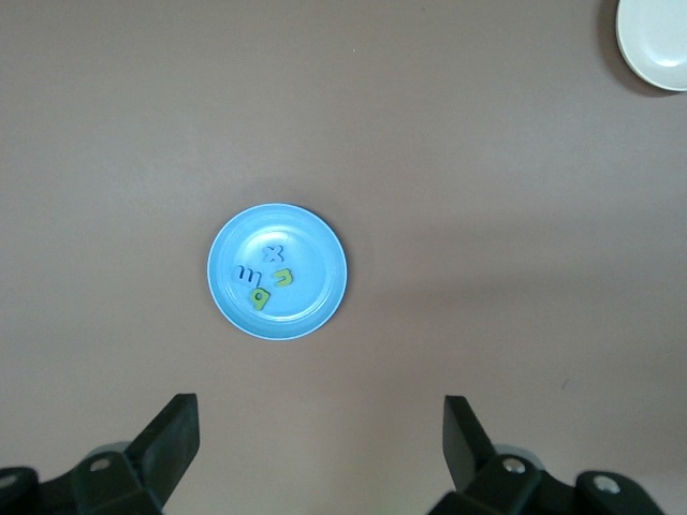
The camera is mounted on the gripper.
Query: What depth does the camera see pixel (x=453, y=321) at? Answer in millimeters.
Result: Somewhere near 638 millimeters.
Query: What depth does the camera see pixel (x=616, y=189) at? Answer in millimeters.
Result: Somewhere near 614 millimeters.
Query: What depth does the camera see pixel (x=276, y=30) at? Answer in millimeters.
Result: Somewhere near 571 millimeters.
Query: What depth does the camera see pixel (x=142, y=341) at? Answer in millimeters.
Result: Somewhere near 632 millimeters.
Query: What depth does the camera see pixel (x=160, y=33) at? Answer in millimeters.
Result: Somewhere near 568 millimeters.
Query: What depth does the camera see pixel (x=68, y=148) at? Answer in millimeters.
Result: Somewhere near 588 millimeters.
